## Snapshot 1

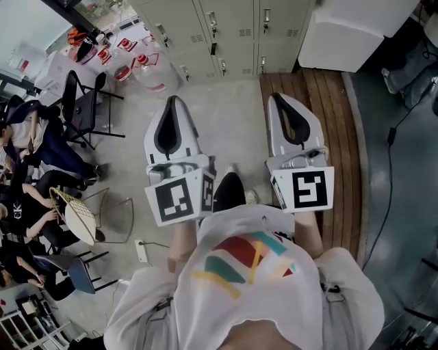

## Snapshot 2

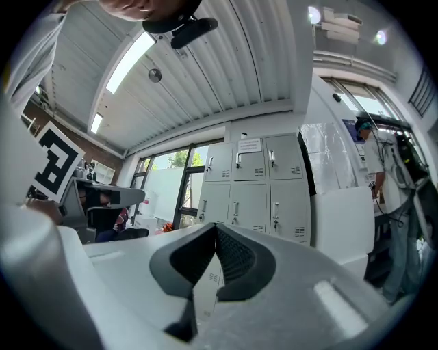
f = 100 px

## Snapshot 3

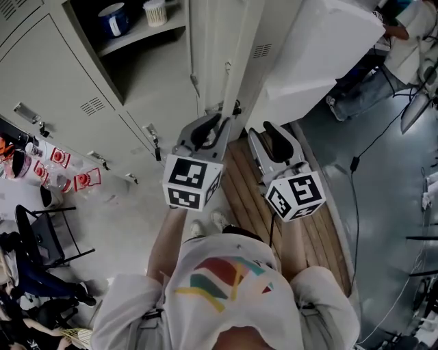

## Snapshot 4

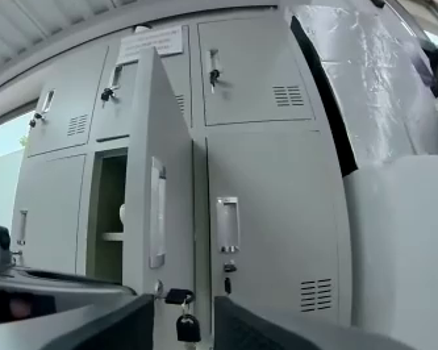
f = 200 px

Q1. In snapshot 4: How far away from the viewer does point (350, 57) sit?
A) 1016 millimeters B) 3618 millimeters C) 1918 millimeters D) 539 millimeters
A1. D

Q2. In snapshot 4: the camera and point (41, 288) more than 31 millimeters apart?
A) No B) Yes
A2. B

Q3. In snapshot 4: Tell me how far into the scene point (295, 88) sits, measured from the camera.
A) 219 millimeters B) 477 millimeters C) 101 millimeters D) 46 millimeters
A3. B

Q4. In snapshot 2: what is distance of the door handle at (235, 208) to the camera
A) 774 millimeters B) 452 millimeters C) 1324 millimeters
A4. A

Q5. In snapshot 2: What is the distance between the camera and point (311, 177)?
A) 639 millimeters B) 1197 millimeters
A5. A

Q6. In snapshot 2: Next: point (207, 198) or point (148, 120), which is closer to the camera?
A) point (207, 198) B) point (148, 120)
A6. A

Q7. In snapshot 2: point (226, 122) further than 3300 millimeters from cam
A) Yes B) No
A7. B

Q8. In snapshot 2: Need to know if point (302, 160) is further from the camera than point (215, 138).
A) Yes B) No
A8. B

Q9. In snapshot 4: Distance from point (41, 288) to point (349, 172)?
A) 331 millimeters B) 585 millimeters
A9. B

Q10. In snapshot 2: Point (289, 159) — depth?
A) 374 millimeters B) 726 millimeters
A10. B

